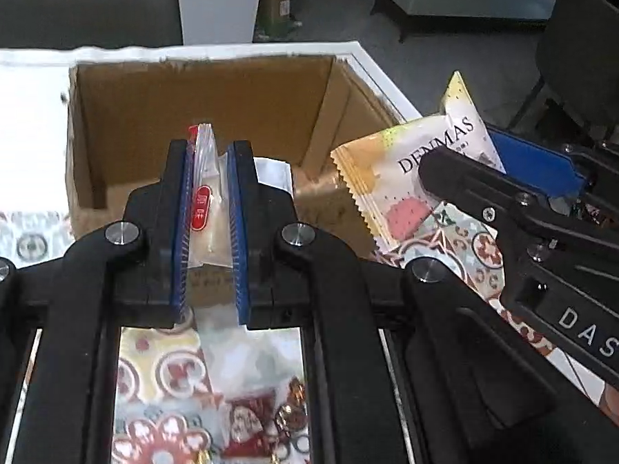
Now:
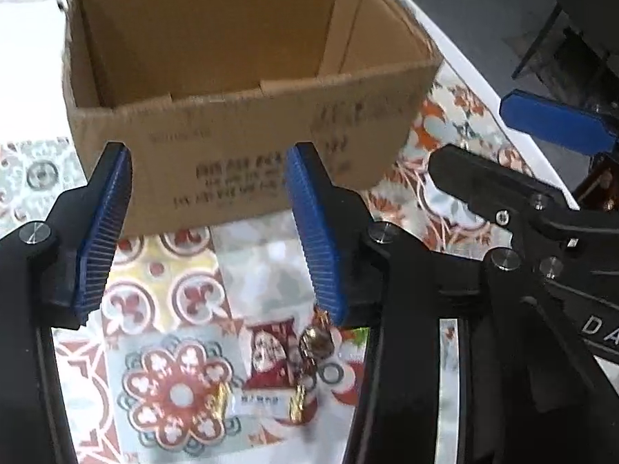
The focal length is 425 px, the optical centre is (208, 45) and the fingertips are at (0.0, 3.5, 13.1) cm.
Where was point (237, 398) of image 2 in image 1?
out of view
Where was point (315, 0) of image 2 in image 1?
[303, 100]
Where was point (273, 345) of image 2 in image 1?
[250, 419]
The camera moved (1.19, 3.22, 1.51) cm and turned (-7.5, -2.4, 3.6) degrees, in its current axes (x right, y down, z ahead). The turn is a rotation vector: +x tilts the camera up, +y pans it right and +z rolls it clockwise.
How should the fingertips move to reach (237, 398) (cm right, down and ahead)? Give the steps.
In image 1: out of view, so can't triangulate
Depth by eye ≈ 19.8 cm
Right of the camera ≈ 1.8 cm
Down from the camera ≈ 22.1 cm
Offset = (right, down, depth) - fingertips = (1.8, 22.1, 19.8) - (0.0, 3.5, 13.1) = (1.8, 18.6, 6.7) cm
Between the fingers? no
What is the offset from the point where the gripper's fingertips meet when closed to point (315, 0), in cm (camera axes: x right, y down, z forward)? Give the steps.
In image 1: (303, 100)
Lens distortion: small
Corrected for the turn = (303, 100) rotated by (7.5, 2.4, -3.6) degrees = (323, 38)
Shift in y = 38 - 0 = 38 px
Pixels from centre = 38 - 45 = -7 px
Depth = (focal length * move down - pixels from centre * move ahead) / shift = (425 * 3.22 - (-7) * 1.51) / 38 = (1368.5 - (-10.57)) / 38 = 1379.07 / 38 = 36.3 cm
Right of the camera ≈ 9.4 cm
Down from the camera ≈ -4.0 cm
Offset = (right, down, depth) - fingertips = (9.4, -4.0, 36.3) - (0.0, 3.5, 13.1) = (9.4, -7.5, 23.2) cm
Between the fingers? no
